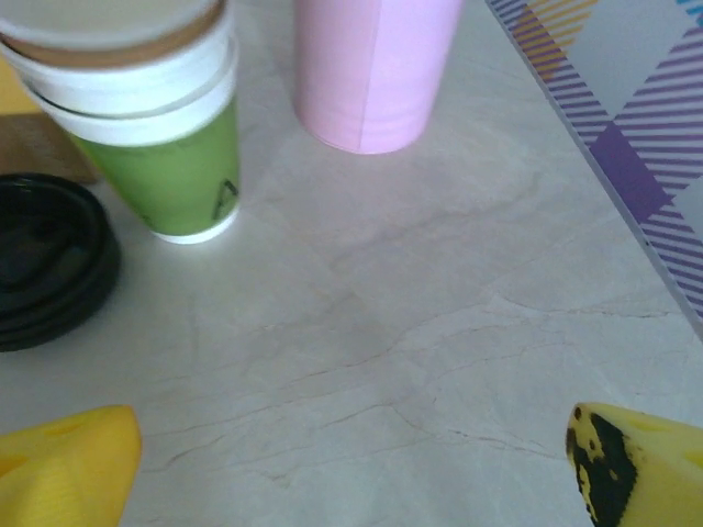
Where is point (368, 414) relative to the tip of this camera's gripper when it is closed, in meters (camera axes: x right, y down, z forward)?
(0.010, 0.042, 0.130)

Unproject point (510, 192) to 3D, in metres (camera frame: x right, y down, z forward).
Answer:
(0.116, -0.051, 0.304)

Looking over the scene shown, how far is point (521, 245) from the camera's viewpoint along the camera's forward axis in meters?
0.283

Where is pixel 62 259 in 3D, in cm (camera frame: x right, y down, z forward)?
(-14.9, -0.3, 22.4)

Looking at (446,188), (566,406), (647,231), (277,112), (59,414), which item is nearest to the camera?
(59,414)

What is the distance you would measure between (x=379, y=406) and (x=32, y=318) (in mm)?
174

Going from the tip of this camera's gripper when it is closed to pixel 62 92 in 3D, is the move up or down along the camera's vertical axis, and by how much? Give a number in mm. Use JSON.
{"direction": "up", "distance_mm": 96}

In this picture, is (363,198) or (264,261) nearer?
(264,261)

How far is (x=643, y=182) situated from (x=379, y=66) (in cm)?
25.4

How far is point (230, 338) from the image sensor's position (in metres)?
0.236

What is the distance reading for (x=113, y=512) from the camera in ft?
0.277

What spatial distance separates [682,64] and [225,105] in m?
0.328

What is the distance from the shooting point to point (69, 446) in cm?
7.2

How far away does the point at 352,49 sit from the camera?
0.786 feet

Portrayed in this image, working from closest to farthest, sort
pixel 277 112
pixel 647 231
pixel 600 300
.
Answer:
pixel 600 300 → pixel 277 112 → pixel 647 231

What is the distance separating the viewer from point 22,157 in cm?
25.0

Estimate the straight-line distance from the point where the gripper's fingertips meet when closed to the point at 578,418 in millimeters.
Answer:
47

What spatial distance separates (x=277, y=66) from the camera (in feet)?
1.144

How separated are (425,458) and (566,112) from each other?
0.365 metres

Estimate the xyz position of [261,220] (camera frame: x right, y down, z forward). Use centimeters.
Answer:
(-5.4, -2.9, 27.5)

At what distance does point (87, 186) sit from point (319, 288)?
0.165 meters

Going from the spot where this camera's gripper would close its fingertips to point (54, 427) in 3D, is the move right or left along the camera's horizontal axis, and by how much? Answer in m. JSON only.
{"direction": "left", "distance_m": 0.056}

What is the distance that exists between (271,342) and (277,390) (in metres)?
0.027

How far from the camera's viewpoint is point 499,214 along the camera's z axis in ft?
0.964

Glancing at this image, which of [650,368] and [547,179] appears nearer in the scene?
[650,368]

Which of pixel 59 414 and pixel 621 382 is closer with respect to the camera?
pixel 59 414

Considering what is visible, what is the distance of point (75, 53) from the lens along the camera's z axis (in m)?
0.136
